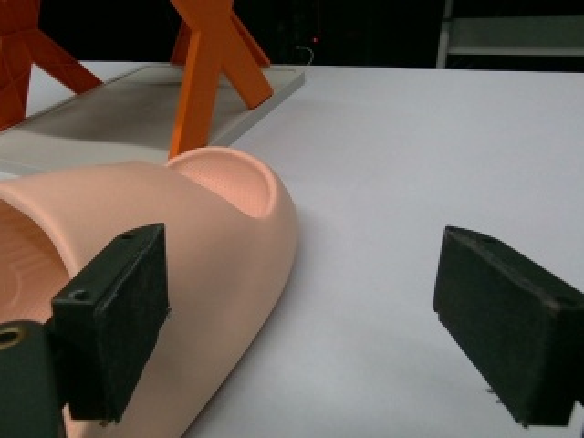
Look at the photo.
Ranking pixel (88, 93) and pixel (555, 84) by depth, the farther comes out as pixel (88, 93).
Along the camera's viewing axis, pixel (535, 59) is one hundred ninety-four centimetres out.
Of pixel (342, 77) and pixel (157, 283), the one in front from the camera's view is pixel (157, 283).
